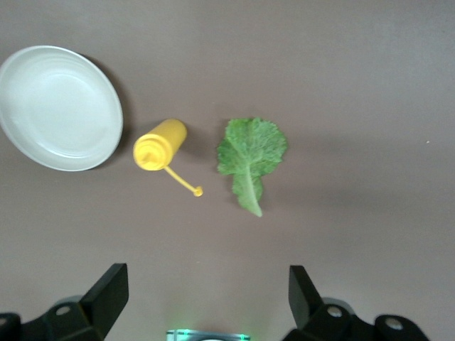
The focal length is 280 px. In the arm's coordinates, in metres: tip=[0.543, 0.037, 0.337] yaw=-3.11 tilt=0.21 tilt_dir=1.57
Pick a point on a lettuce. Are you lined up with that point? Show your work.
Lettuce: pixel (250, 152)
Spot straight below the gripper: (221, 145)
Error right in the image ≈ 0.048 m
Error up in the image ≈ -0.009 m
Image right, in the arm's axes = (cos(yaw), sin(yaw)) = (cos(-3.11), sin(-3.11)) = (-1.000, -0.032)
Image up, in the arm's axes = (-sin(yaw), cos(yaw)) = (0.032, -1.000)
Move = error right × image right + error up × image up = 0.048 × (-1.000, -0.032) + (-0.009) × (0.032, -1.000) = (-0.048, 0.007) m
New position = tip + move = (0.543, 0.037) + (-0.048, 0.007) = (0.495, 0.044) m
Distance to move = √((-0.048)² + 0.007²) = 0.049 m
Lined up (within 0.02 m)? 0.049 ≥ 0.02, so no
